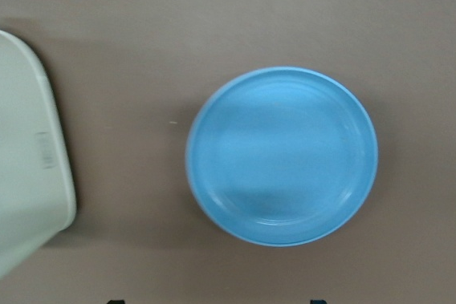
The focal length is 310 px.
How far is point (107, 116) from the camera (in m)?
0.348
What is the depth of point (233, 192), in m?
0.365
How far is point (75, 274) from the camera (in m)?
0.439
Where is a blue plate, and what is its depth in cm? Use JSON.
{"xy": [282, 156], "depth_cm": 34.6}
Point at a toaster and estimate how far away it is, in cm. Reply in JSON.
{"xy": [15, 161], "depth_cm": 28.3}
